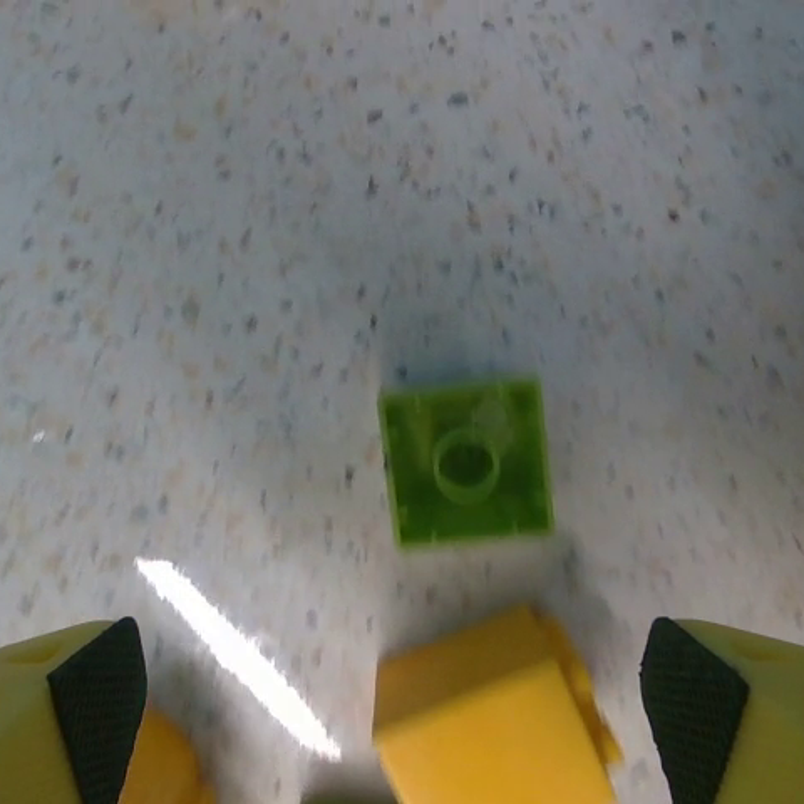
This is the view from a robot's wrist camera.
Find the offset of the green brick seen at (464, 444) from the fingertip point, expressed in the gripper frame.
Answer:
Should be 1.5 centimetres to the right, 0.9 centimetres up and 4.5 centimetres forward.
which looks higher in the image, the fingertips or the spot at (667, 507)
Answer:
The spot at (667, 507) is higher in the image.
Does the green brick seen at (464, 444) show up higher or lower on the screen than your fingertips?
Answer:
The green brick seen at (464, 444) is higher in the photo.
